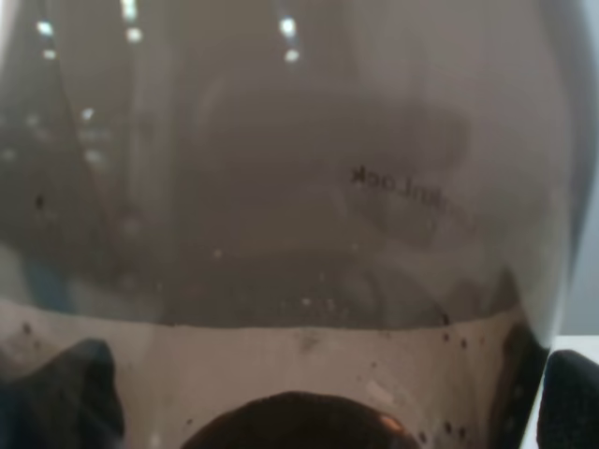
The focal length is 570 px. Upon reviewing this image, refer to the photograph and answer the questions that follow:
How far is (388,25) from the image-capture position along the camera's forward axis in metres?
0.300

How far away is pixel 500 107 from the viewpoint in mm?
314

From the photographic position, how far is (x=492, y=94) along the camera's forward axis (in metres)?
0.314

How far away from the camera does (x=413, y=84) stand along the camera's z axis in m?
0.298
